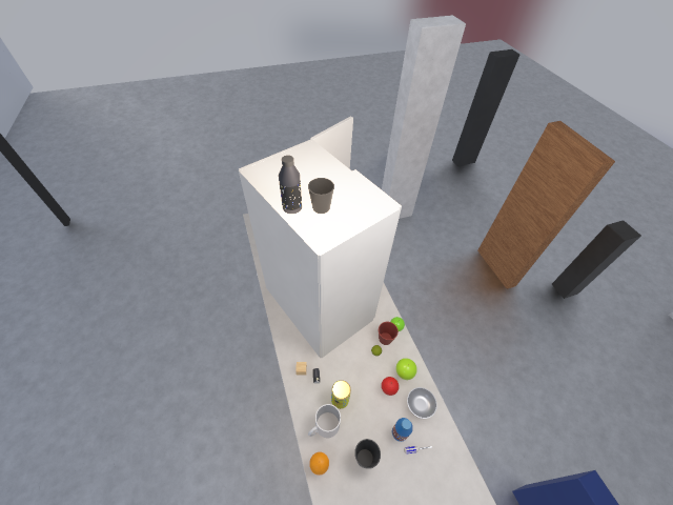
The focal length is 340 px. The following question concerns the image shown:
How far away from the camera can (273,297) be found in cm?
152.6

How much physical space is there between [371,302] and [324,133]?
64.4 centimetres

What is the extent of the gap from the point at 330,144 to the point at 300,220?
45.3cm

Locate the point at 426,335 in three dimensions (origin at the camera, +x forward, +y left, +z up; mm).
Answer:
(2339, -613, -562)

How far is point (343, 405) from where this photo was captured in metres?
1.217

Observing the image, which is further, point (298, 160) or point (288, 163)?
point (298, 160)

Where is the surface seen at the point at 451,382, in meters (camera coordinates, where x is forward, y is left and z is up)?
(2.144, -0.719, -0.811)

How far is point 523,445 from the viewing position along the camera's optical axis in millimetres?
1935

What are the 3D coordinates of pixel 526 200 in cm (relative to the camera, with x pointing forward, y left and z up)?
(221.0, -122.2, 33.5)

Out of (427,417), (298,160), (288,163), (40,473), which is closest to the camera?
(288,163)

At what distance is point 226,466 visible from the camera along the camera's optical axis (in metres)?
1.831

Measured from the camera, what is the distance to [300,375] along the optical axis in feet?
4.340

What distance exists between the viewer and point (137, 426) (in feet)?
6.357

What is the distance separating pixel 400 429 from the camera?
44.26 inches

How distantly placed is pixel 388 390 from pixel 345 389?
0.177 metres

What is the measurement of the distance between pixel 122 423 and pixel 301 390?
4.404ft

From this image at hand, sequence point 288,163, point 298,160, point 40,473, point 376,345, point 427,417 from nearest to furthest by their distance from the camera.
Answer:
point 288,163 → point 298,160 → point 427,417 → point 376,345 → point 40,473

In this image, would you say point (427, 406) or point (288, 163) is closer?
point (288, 163)

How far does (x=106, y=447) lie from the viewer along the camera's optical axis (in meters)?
1.869

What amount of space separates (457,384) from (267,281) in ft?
4.676

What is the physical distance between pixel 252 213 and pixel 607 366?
247.6cm

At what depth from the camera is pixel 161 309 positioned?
94.49 inches
